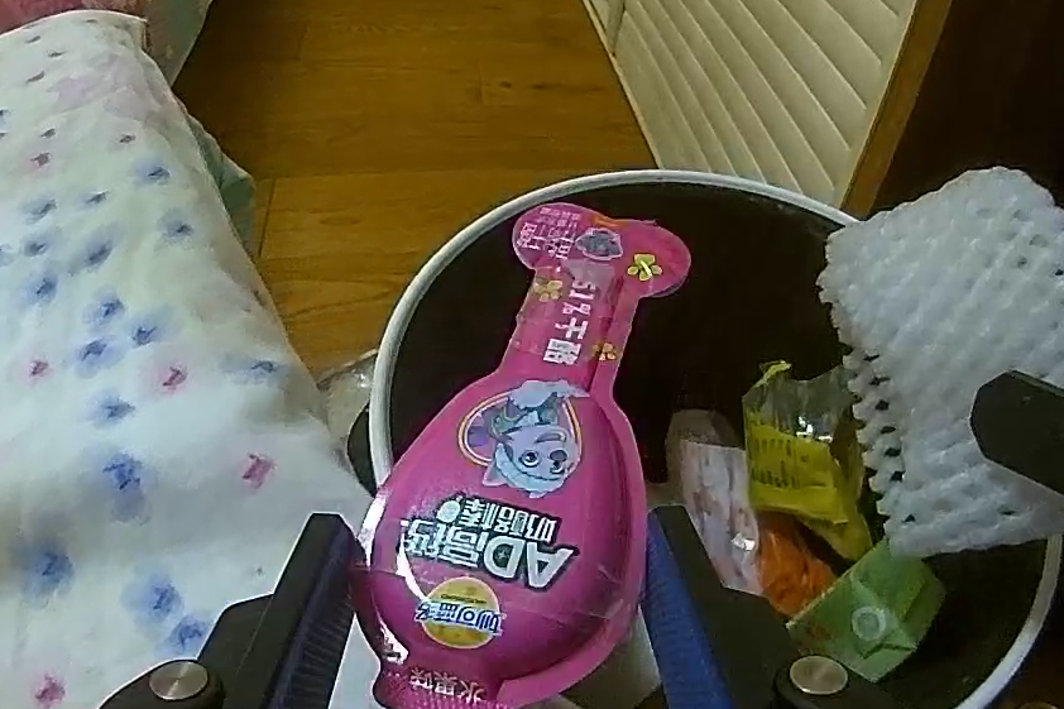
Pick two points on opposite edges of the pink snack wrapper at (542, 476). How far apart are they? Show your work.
Physical size ~ 3.7 cm
Edge pixels: (404, 448), (646, 497)
Size in pixels = sqrt((646 - 404)**2 + (497 - 448)**2) = 247 px
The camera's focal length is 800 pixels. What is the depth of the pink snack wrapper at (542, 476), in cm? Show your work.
Distance from the camera = focal length * physical size / size in pixels = 800 * 3.7 / 247 = 12.0 cm
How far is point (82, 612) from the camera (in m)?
0.14
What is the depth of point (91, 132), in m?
0.26
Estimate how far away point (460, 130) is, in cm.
113.7
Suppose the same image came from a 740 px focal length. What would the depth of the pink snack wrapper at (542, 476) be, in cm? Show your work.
Distance from the camera = focal length * physical size / size in pixels = 740 * 3.7 / 247 = 11.1 cm
